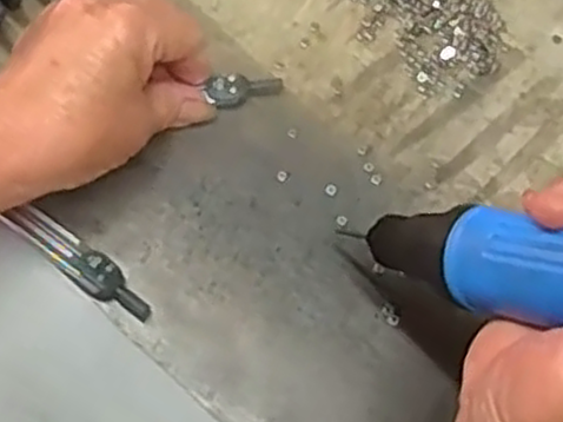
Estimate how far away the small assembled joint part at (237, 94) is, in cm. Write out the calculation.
Edge pixels: (202, 94), (283, 87)
Real size ≈ 3.7 cm
Apparent size = √((283 - 202)² + (94 - 87)²) = 81 px
Focal length ≈ 870 px
Distance = focal length · real size / apparent size = 870 · 3.7 / 81 = 39.7 cm
